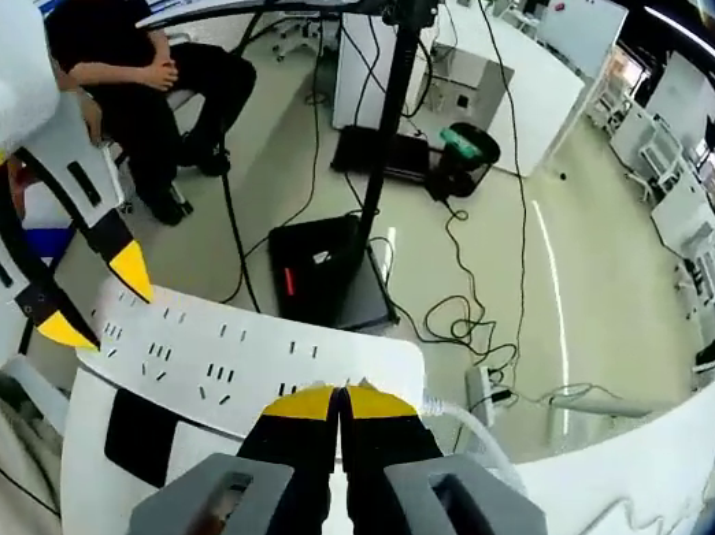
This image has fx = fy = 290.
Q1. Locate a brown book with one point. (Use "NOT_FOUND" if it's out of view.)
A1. NOT_FOUND

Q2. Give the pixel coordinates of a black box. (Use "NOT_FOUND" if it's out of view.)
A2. (326, 272)

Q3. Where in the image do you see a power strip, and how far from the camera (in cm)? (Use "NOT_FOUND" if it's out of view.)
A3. (230, 355), 14.4 cm

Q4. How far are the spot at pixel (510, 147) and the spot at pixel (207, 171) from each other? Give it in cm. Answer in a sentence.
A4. The direct distance between the spot at pixel (510, 147) and the spot at pixel (207, 171) works out to 157.6 cm.

